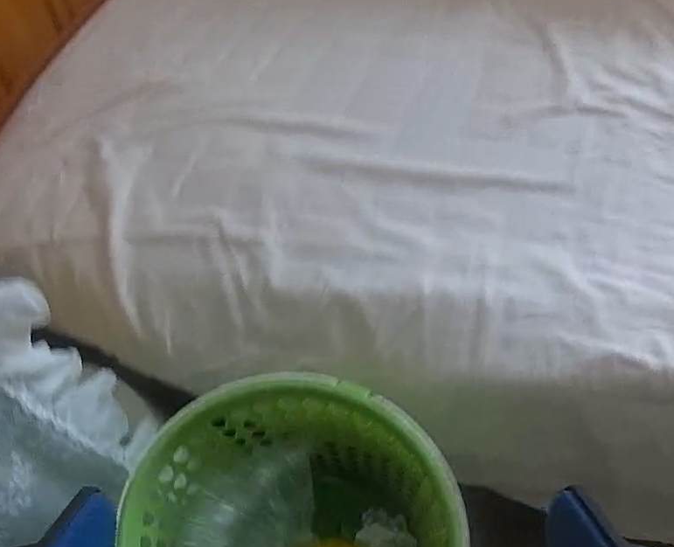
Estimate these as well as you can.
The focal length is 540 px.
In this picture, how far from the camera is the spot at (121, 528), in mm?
About 360 millimetres from the camera.

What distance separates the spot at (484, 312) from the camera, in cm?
Roughly 43.8 centimetres.

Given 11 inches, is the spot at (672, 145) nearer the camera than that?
no

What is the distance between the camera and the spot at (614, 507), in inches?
Looks like 18.0 inches.

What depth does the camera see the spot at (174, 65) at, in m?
Depth: 0.699 metres.

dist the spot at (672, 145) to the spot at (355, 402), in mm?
Around 472 millimetres.

